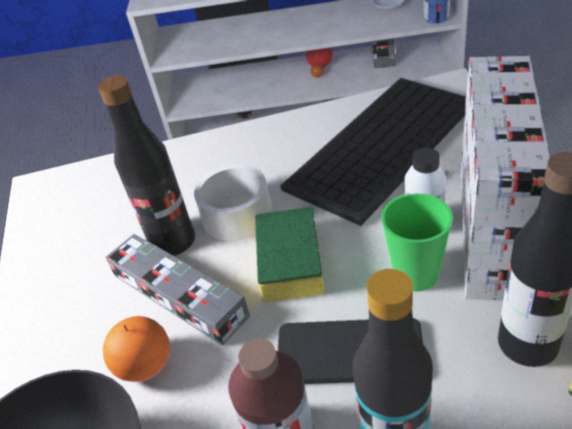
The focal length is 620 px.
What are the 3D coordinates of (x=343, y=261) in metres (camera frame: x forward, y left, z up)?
(0.729, -0.068, -0.055)

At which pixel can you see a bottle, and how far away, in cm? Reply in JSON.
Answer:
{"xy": [392, 359], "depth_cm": 42.7}

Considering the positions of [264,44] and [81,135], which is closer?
[264,44]

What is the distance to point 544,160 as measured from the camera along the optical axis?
1.816 ft

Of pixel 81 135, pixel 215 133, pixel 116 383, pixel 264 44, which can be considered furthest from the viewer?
pixel 81 135

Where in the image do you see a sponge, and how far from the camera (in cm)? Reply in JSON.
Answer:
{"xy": [288, 255], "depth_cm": 69.6}

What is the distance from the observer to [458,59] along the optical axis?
67.98 inches

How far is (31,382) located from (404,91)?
25.44 inches

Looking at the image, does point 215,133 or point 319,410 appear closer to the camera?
point 319,410

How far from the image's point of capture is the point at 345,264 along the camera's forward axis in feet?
2.38

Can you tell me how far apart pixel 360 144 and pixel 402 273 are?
0.48 meters

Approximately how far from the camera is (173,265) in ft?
2.33

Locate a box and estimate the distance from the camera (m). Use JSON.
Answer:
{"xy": [499, 168], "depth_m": 0.554}

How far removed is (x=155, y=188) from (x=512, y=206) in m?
0.38

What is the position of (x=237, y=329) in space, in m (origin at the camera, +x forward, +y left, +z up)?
(0.677, 0.053, -0.125)

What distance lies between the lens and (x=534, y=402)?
569 mm

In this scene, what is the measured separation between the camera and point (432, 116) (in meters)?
0.88

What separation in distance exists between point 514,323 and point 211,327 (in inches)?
11.92

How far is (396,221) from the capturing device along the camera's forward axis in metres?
0.68

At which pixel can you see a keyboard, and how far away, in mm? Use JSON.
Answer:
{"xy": [376, 150], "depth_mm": 849}

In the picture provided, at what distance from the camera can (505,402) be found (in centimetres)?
57.3
